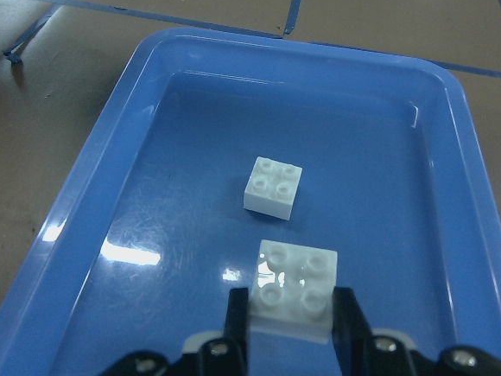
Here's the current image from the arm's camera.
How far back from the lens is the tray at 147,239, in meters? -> 0.257 meters.
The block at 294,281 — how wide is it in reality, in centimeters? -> 3.0 centimeters.
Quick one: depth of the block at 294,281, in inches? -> 6.1 inches.
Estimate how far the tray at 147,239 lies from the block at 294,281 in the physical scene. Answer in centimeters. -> 13.4 centimeters.
